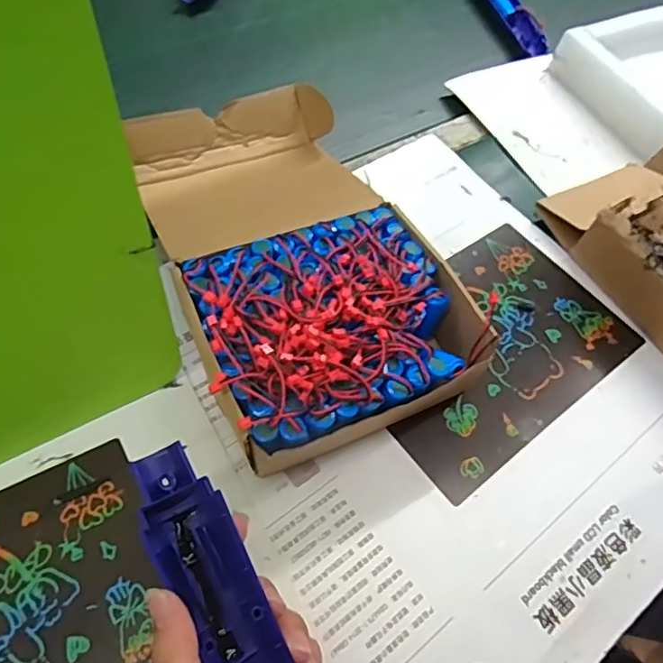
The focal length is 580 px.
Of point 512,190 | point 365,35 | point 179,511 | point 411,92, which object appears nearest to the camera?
point 179,511

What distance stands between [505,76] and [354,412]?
1.456 feet

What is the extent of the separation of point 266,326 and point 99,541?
0.504 ft

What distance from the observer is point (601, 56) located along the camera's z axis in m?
0.563

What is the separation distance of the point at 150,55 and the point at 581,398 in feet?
1.706

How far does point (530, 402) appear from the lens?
1.345ft

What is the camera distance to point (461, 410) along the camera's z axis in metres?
0.401

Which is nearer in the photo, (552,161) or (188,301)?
(188,301)

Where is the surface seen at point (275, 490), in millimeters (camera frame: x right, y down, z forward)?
(-34, 97, 356)

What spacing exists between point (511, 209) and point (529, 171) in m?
0.059

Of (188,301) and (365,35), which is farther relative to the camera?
(365,35)

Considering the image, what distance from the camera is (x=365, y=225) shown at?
15.81 inches

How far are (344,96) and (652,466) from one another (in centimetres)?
41.6

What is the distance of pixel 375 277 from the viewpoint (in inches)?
14.74

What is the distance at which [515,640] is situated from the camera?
1.056 ft

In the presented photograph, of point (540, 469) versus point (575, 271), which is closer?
point (540, 469)

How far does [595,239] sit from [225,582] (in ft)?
1.190

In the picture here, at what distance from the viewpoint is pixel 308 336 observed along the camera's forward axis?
0.336m

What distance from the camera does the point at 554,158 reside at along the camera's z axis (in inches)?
21.71

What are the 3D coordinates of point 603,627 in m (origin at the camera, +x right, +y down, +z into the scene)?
(0.153, 0.167, 0.331)

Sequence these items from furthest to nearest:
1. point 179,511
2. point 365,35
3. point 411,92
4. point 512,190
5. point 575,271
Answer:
point 365,35 → point 411,92 → point 512,190 → point 575,271 → point 179,511

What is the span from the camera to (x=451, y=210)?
500mm

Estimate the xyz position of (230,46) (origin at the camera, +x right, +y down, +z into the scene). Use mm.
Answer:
(-104, -293, 602)
